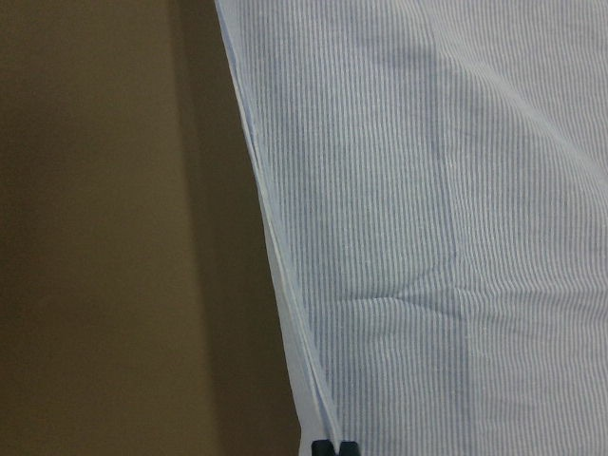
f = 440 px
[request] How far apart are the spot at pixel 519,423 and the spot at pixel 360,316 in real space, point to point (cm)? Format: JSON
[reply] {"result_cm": 9.2}
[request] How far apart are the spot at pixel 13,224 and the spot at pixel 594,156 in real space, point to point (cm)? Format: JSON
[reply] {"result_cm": 28.9}
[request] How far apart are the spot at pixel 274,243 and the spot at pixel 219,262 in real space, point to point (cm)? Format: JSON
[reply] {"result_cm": 2.6}
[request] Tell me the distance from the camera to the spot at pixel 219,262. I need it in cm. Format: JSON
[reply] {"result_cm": 20.3}
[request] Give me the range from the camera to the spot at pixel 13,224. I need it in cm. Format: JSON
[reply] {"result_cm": 19.3}
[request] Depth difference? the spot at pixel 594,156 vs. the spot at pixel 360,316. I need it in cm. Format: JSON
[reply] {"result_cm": 3.1}
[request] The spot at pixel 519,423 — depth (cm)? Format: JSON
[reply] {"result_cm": 20.9}
